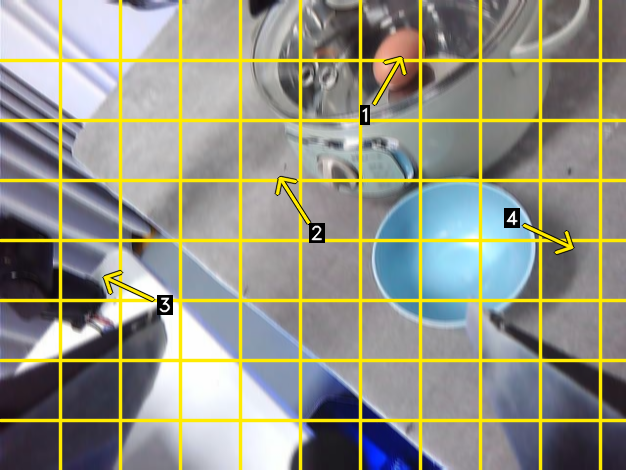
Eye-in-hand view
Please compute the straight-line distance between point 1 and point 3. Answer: It comes to 46.6 cm.
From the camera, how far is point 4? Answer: The camera is 34.7 cm from point 4.
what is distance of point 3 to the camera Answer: Roughly 59.6 cm.
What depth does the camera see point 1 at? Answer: 40.1 cm.
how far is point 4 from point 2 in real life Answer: Around 31.2 cm, point to point.
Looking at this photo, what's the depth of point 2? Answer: The camera is 52.4 cm from point 2.
